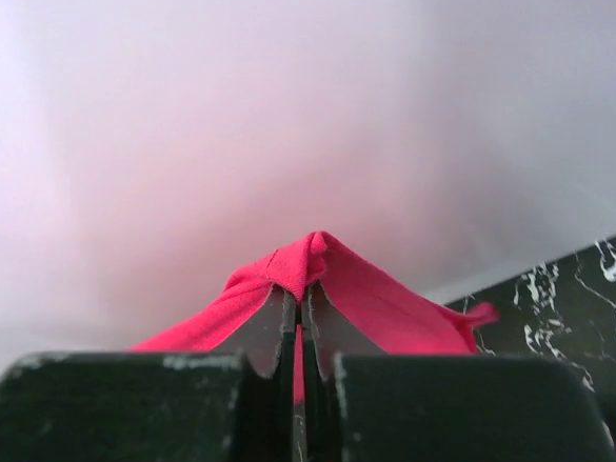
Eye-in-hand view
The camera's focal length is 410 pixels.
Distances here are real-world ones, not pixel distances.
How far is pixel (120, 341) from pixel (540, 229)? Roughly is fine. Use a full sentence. Measured point to point, pixel (120, 341) and pixel (540, 229) are 598 mm apart.
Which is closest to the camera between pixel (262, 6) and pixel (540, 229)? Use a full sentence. Between pixel (262, 6) and pixel (540, 229), the lens is nearest to pixel (262, 6).
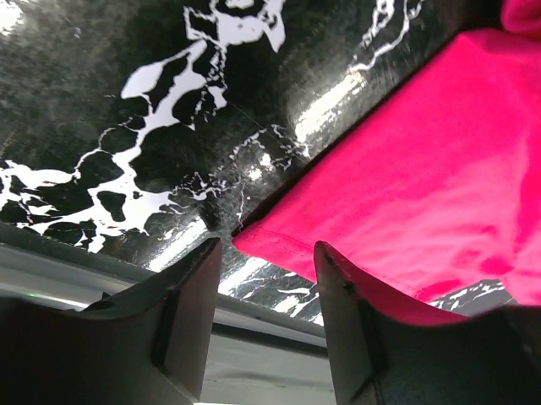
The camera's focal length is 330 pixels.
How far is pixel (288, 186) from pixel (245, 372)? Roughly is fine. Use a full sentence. Measured point to point, pixel (288, 186) and pixel (245, 372) are 216 mm apart.
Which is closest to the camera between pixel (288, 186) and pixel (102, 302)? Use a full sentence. Between pixel (288, 186) and pixel (102, 302), the lens is nearest to pixel (102, 302).
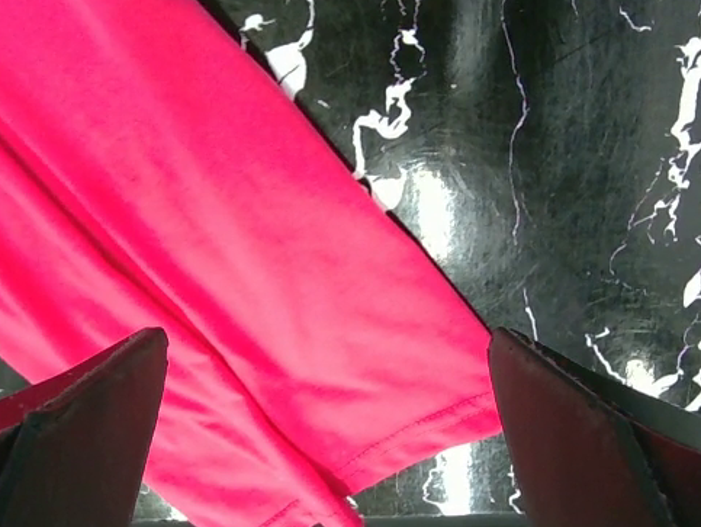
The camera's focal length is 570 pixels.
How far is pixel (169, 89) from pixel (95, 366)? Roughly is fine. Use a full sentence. Measured point to point, pixel (169, 89) and pixel (95, 366) are 136 mm apart.
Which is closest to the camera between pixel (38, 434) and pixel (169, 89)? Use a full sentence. Between pixel (38, 434) and pixel (169, 89), the lens is nearest to pixel (38, 434).
